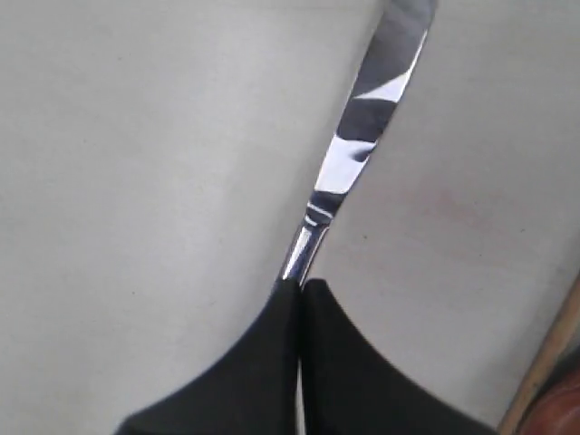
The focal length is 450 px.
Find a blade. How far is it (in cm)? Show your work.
Position in the image: (395, 45)
Opposite edges: (336, 130), (375, 145)
Span in the image = sqrt((375 - 336)**2 + (145 - 130)**2) = 42 px
Actual span ~ 1.5 cm
Depth = focal length * actual span / span in the image = 450 * 1.5 / 42 = 16.1 cm
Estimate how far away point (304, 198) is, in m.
0.166
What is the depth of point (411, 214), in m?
0.163
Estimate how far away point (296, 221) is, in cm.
16.9
